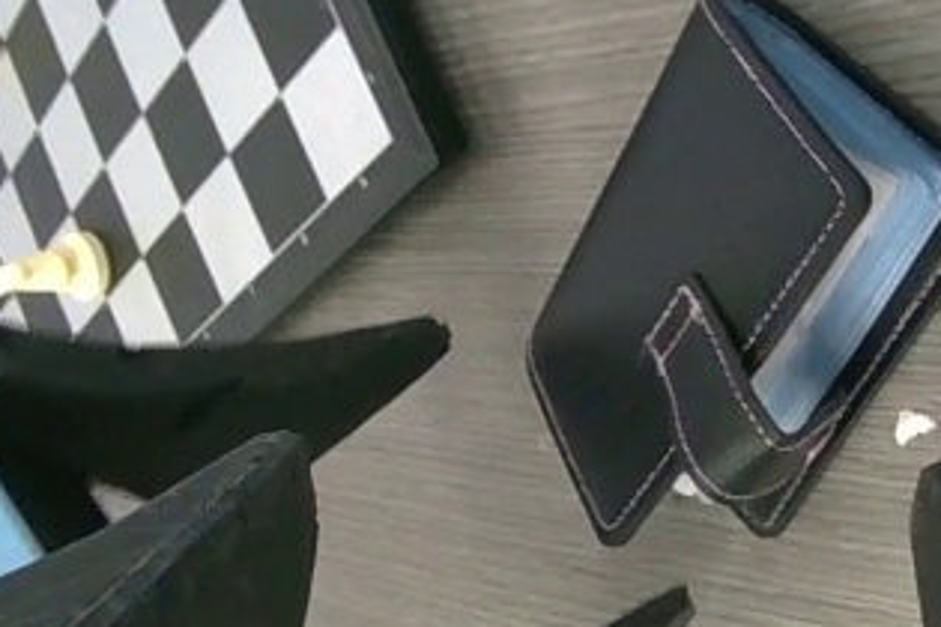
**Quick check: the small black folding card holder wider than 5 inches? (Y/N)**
N

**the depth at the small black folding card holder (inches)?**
about 10.0 inches

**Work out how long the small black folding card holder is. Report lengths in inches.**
about 4.3 inches

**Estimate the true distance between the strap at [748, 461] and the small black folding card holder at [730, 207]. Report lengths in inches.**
about 2.0 inches

